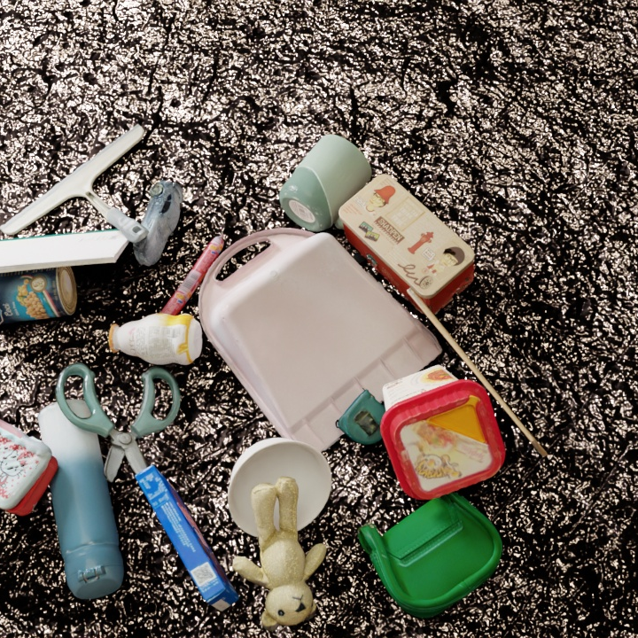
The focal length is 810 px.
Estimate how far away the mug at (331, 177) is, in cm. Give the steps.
Opposite edges: (354, 144), (296, 223)
Actual size: about 12.9 cm
Size in the image = sqrt((354 - 296)^2 + (223 - 144)^2) = 98 px
Depth = focal length * actual size / size in the image = 810 * 12.9 / 98 = 106.6 cm
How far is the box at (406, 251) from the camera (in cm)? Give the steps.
Opposite edges: (357, 192), (458, 293)
Actual size: about 17.8 cm
Size in the image = sqrt((458 - 357)^2 + (293 - 192)^2) = 143 px
Depth = focal length * actual size / size in the image = 810 * 17.8 / 143 = 100.8 cm
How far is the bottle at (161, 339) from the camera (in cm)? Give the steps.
Opposite edges: (108, 339), (203, 339)
Actual size: about 11.6 cm
Size in the image = 203 - 108 = 95 px
Depth = focal length * actual size / size in the image = 810 * 11.6 / 95 = 98.9 cm
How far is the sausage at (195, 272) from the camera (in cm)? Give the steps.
Opposite edges: (223, 235), (168, 314)
Actual size: about 12.5 cm
Size in the image = sqrt((223 - 168)^2 + (314 - 235)^2) = 96 px
Depth = focal length * actual size / size in the image = 810 * 12.5 / 96 = 105.5 cm
